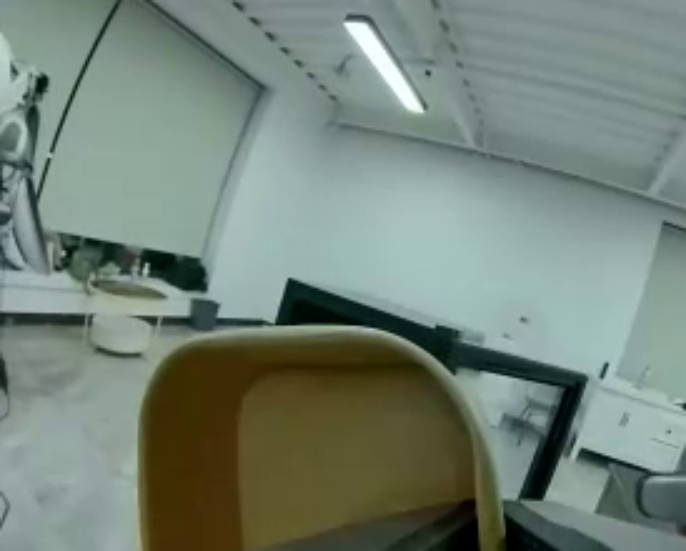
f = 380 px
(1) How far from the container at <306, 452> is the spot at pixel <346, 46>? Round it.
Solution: About 3.9 meters.
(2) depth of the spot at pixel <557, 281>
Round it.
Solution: About 3.2 meters.
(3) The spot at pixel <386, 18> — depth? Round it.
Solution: About 2.7 meters.
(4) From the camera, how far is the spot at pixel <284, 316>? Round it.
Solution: About 0.8 meters.
